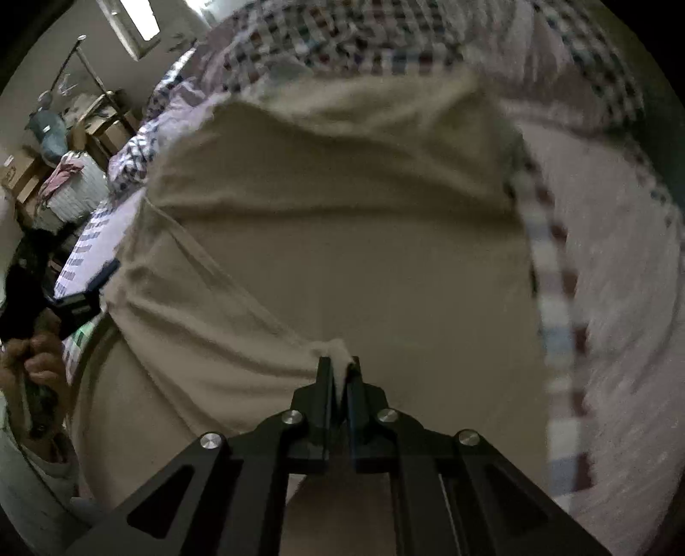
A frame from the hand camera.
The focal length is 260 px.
**Which one is closer up, the surface at (383, 194) or the surface at (143, 202)?**
surface at (383, 194)

**How much is the distance from the surface at (323, 126) to the surface at (357, 96)? I need it in cm. Roughly is fine. Number only.**
5

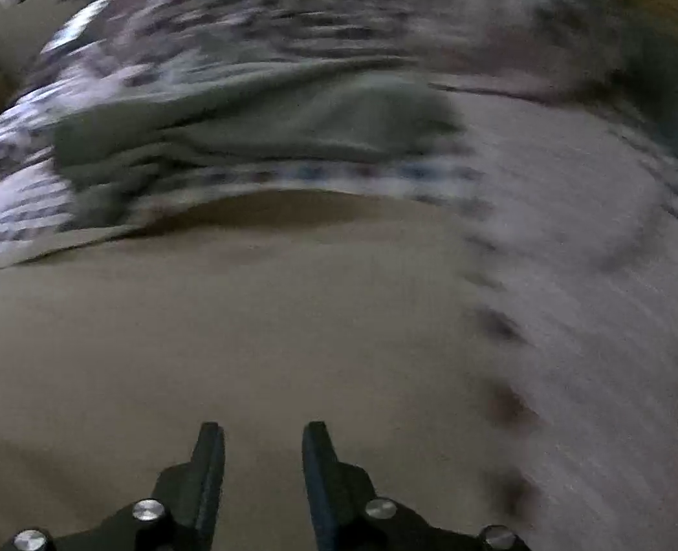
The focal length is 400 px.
**Which one is closer up, the surface at (284, 132) or the surface at (506, 211)?**
surface at (506, 211)

**How much is the distance from the surface at (299, 122) to the surface at (506, 211)? I need it in cm. Roughly is fine. Number only.**
22

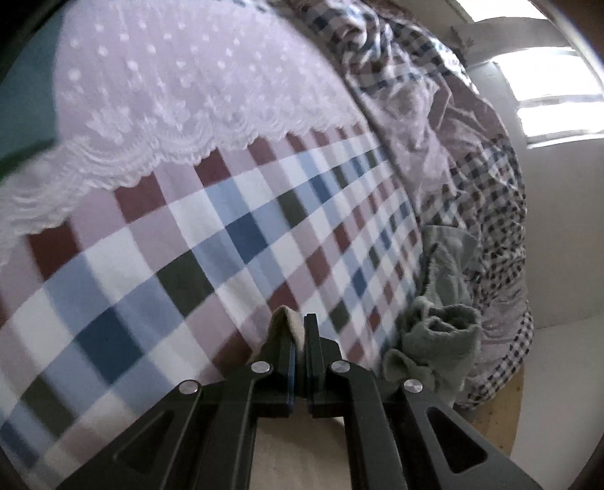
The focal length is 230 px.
**Which one is closer up, the surface at (270, 244) or the surface at (225, 238)?**
surface at (225, 238)

**How much is the distance from the surface at (230, 133) to the surface at (131, 299)? I need it in cm. Roughly is fine. Number only.**
12

